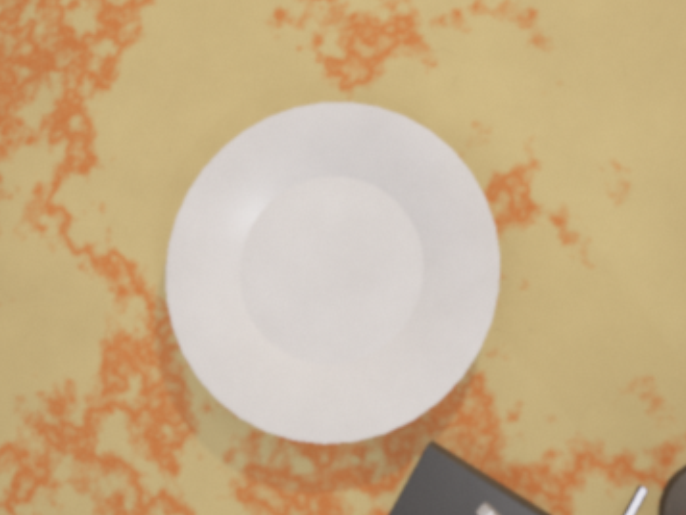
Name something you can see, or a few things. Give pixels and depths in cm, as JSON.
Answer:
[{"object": "plate", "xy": [333, 271], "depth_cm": 42.3}]

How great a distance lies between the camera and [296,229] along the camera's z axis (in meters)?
0.431

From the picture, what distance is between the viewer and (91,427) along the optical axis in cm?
44.5

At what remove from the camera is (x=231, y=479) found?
1.383ft

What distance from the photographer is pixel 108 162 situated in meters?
0.470

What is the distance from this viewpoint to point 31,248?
0.472 metres

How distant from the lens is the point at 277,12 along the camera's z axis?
1.509 feet

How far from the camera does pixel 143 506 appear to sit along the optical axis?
430 millimetres

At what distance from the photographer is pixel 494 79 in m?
0.424

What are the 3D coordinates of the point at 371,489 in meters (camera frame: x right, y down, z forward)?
(0.015, 0.122, 0.405)
